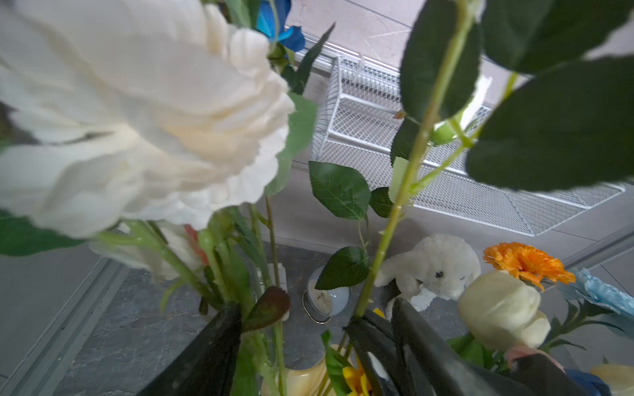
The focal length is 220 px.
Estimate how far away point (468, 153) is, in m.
0.067
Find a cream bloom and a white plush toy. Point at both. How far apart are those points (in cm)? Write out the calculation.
Cream bloom: at (498, 303), depth ≈ 13.5 cm
White plush toy: at (434, 270), depth ≈ 41.6 cm
Difference in the image plane ≈ 13.4 cm
Depth difference = 41.6 - 13.5 = 28.1 cm
Straight-line distance = √(difference in the image plane² + depth difference²) = √(13.4² + 28.1²) = 31.1 cm
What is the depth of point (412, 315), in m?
0.081
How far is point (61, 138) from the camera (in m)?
0.049
